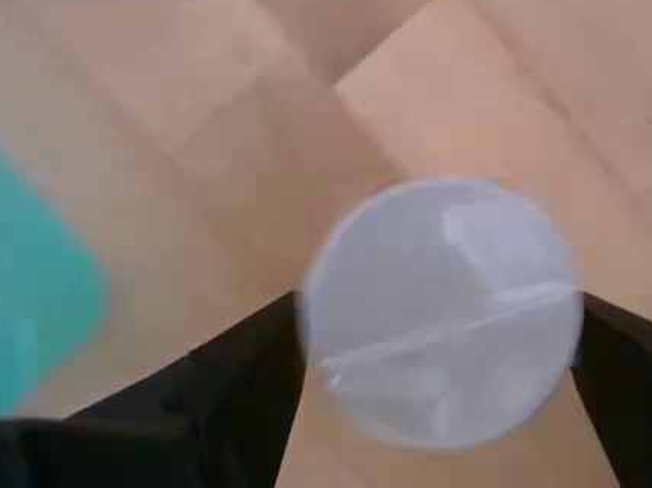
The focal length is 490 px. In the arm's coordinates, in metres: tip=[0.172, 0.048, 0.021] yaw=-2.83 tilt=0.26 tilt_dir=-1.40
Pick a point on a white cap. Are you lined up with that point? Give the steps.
White cap: at (443, 308)
Going straight down, the gripper lands at: (446, 309)
Gap right in the image ~ -0.003 m
Gap up in the image ~ 0.006 m
Image right, in the arm's axes = (cos(yaw), sin(yaw)) = (cos(-2.83), sin(-2.83)) = (-0.952, -0.307)
Image up, in the arm's axes = (-sin(yaw), cos(yaw)) = (0.307, -0.952)
Move = gap right * image right + gap up * image up = -0.003 * (-0.952, -0.307) + 0.006 * (0.307, -0.952) = (0.005, -0.005) m
Target = tip + move = (0.172, 0.048) + (0.005, -0.005) = (0.177, 0.043) m
Distance to move = sqrt(0.005**2 + (-0.005)**2) = 0.007 m
Lined up (within 0.02 m)? 0.007 < 0.02, so yes
